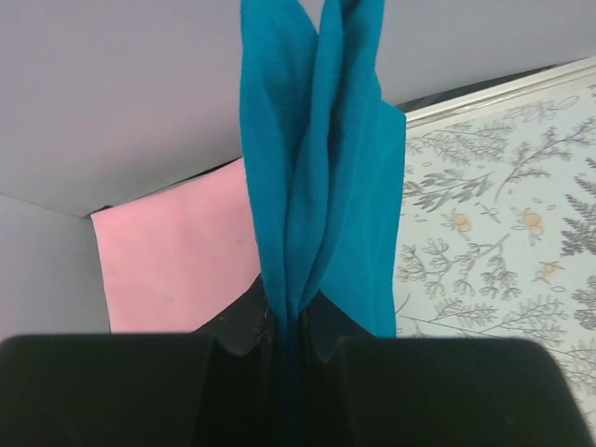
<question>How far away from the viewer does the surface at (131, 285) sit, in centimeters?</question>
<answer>The depth is 34.9 centimeters.</answer>
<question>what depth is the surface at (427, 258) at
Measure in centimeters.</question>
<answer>It's roughly 32.9 centimeters from the lens.</answer>
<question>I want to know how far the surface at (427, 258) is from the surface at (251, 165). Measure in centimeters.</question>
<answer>Approximately 27.0 centimeters.</answer>
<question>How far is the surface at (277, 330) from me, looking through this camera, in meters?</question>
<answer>Around 0.090 meters.</answer>
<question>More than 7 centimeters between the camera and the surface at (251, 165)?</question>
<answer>yes</answer>
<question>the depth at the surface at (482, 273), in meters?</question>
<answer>Around 0.313 meters.</answer>
